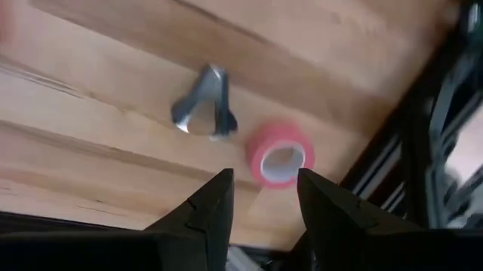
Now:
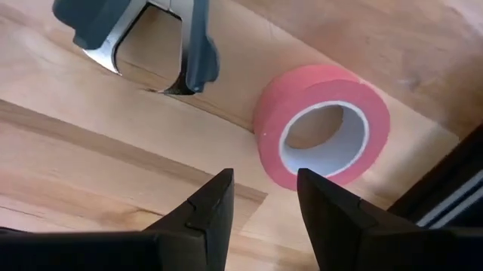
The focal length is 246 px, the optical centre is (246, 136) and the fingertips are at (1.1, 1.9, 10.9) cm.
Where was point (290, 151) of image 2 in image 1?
[266, 168]
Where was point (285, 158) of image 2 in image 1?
[264, 172]
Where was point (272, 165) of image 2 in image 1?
[256, 175]
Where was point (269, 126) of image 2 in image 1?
[256, 154]
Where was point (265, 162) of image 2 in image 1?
[253, 173]
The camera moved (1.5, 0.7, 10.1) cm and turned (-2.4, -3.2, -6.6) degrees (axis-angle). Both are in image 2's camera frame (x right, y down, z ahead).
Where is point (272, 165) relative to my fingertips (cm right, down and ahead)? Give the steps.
Match in image 1: (256, 175)
Lens distortion: small
Without the rotation = (256, 175) rotated by (2.4, 3.2, 6.6) degrees = (266, 166)
Parallax in x = 266 − 272 = -6 px, too small to triangulate
Depth by eye ≈ 11.3 cm
Right of the camera = (x − centre x) × depth ÷ focal length = (272 − 246) × 11.3 ÷ 246 = 1.2 cm
Down from the camera = (y − centre y) × depth ÷ focal length = (165 − 136) × 11.3 ÷ 246 = 1.3 cm
Offset = (right, down, depth) − fingertips = (1.2, 1.3, 11.3) − (1.1, 1.9, 10.9) = (0.1, -0.6, 0.4) cm
Would closing now pinch that exact spot? maybe
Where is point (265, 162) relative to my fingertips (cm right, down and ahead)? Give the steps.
Match in image 1: (253, 173)
Lens distortion: small
Without the rotation = (253, 173) rotated by (2.4, 3.2, 6.6) degrees = (263, 164)
Parallax in x = 263 − 265 = -2 px, too small to triangulate
Depth by eye ≈ 11.2 cm
Right of the camera = (x − centre x) × depth ÷ focal length = (265 − 246) × 11.2 ÷ 246 = 0.9 cm
Down from the camera = (y − centre y) × depth ÷ focal length = (162 − 136) × 11.2 ÷ 246 = 1.2 cm
Offset = (right, down, depth) − fingertips = (0.9, 1.2, 11.2) − (1.1, 1.9, 10.9) = (-0.2, -0.7, 0.3) cm
Would closing now pinch that exact spot? maybe
